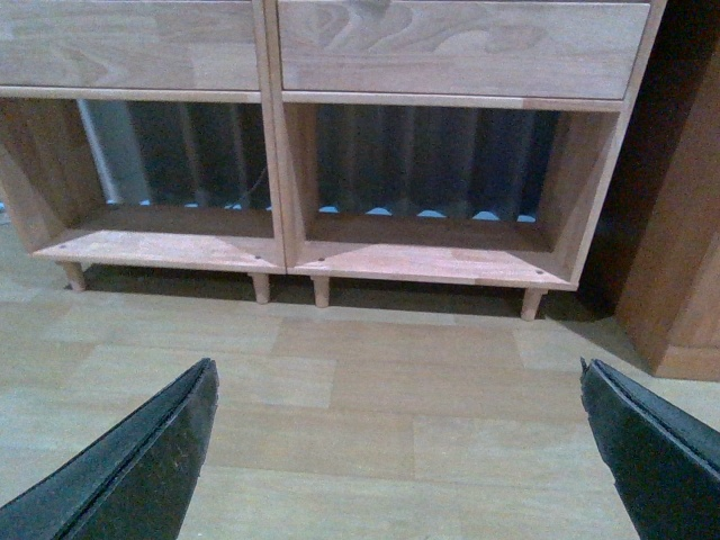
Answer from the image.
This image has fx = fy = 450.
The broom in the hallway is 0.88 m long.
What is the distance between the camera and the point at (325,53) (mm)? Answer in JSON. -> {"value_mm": 710}
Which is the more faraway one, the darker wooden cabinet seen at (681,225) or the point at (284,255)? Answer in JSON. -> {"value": "point at (284,255)"}
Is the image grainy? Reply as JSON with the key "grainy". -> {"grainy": true}
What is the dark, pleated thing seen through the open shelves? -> It looks like a curtain hanging behind the furniture.
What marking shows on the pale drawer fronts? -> They show a natural wood grain with streaks and swirls.
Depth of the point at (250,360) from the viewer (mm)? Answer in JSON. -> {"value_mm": 862}
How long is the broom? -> 0.88 m
